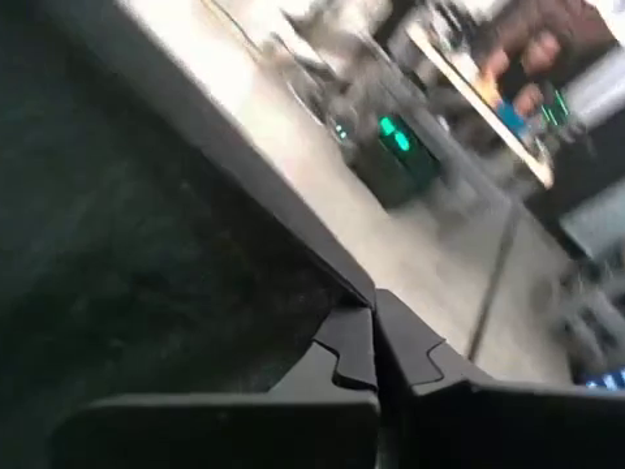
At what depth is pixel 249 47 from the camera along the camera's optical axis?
3.387 meters

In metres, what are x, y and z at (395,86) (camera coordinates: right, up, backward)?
(0.608, 1.084, -3.062)

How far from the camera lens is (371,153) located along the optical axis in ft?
10.004

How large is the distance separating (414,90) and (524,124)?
83.4 centimetres

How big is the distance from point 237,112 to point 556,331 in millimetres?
3080

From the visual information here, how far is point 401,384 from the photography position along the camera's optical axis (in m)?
0.066

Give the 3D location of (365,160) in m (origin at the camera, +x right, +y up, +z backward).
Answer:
(0.390, 0.541, -3.085)

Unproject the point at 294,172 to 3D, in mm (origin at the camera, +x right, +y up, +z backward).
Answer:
(-108, 388, -2646)

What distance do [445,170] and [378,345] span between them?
9.962ft

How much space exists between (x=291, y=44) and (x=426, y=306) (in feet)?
8.106

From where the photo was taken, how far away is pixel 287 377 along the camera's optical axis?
0.205 ft

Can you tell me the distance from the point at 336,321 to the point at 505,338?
10.584ft

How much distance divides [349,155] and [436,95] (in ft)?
2.560

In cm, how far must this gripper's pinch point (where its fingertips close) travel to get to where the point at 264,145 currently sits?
261.9

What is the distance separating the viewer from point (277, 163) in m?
2.608

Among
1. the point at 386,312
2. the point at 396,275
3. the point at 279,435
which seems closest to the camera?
the point at 279,435

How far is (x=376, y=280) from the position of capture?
7.974ft

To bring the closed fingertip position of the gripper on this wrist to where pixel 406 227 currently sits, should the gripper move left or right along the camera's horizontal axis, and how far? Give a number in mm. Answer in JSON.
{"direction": "right", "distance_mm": 680}

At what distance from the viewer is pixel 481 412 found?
4.1 cm

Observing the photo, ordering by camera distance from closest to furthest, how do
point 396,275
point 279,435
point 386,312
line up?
1. point 279,435
2. point 386,312
3. point 396,275

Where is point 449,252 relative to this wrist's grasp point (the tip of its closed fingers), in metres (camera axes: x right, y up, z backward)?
(1.053, -0.118, -3.119)

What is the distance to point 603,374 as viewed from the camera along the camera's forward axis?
296.1 centimetres

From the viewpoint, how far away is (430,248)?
3.069 m

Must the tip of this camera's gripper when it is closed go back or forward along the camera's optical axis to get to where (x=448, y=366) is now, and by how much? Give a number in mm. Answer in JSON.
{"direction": "back", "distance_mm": 45}

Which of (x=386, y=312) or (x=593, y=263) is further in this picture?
(x=593, y=263)

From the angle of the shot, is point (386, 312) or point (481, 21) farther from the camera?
point (481, 21)
